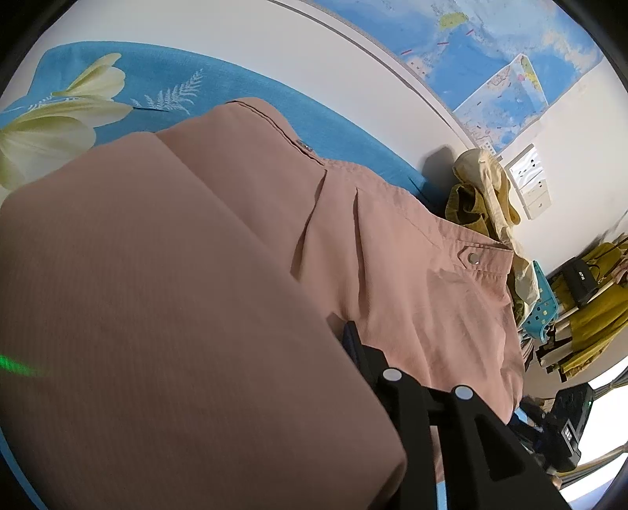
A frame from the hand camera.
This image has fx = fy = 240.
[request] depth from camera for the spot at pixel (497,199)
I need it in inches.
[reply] 10.9 inches or so.
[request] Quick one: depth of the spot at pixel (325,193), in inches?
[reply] Looks like 5.9 inches.
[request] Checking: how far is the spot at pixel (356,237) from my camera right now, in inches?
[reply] Looks like 5.8 inches.
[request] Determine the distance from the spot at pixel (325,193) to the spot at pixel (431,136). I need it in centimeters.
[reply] About 26.7 centimeters, straight-line.
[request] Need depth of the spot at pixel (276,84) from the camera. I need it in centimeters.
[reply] About 21.6 centimeters from the camera.
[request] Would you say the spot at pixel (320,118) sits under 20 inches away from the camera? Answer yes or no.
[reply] yes
